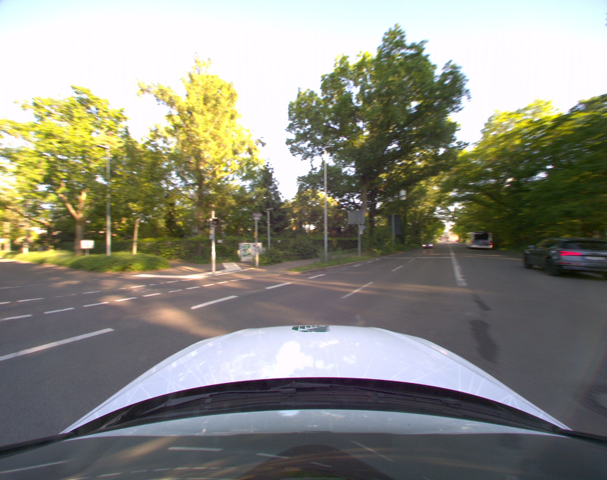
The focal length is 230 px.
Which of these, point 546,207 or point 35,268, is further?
point 546,207

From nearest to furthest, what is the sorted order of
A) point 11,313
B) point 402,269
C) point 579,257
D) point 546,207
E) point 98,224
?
point 11,313 → point 579,257 → point 402,269 → point 546,207 → point 98,224

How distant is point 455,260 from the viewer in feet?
56.6

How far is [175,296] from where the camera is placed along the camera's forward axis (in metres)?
7.27

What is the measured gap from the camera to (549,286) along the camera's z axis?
7.47 m

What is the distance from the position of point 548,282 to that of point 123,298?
14470mm

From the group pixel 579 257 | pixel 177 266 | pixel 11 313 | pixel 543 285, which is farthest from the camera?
pixel 177 266

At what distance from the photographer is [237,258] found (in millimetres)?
18382

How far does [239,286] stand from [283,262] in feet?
25.4

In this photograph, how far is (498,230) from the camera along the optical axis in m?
35.4

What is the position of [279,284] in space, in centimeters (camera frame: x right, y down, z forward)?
(-115, 180, 910)

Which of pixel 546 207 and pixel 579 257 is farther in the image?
pixel 546 207

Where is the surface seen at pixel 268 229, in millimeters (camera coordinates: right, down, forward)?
(-3677, -823, 21533)

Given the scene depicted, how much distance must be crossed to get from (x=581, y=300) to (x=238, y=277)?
39.7ft

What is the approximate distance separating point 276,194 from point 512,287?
2332 centimetres

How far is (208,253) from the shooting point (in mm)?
17520

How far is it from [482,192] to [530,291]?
3730 cm

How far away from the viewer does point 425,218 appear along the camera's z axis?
55436 millimetres

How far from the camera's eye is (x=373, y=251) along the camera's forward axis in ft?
79.7

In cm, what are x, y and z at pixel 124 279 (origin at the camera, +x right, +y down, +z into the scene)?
(-924, 204, 1143)

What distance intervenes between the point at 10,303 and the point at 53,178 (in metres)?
16.6

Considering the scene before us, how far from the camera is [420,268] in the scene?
529 inches

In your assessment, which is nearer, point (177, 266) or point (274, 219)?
point (177, 266)
